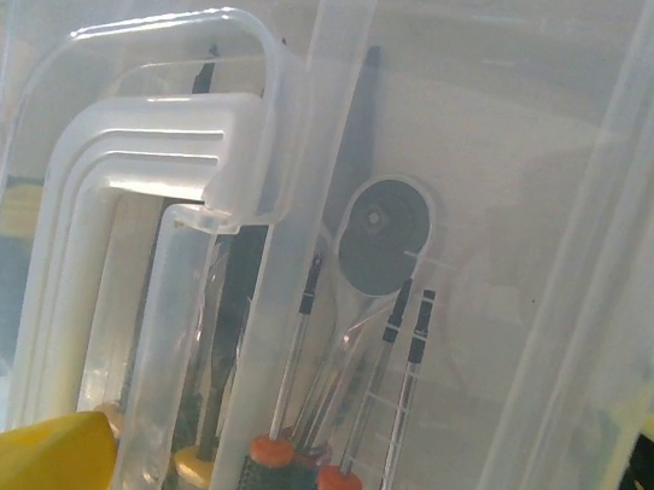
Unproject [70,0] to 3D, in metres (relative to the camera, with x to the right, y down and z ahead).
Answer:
(-0.154, -0.147, 0.292)

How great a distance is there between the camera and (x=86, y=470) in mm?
84

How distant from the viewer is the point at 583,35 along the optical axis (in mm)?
155

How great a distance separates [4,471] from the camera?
0.068 metres

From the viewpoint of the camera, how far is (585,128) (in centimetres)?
15.3

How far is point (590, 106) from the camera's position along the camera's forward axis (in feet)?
0.500

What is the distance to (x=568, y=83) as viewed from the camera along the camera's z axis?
15.5 cm

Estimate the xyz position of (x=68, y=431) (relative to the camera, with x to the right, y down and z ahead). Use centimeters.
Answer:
(-4.4, 3.2, 8.1)

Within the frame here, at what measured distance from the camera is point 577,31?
15.6 cm

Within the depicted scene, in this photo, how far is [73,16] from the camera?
291 mm

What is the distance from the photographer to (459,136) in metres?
0.171
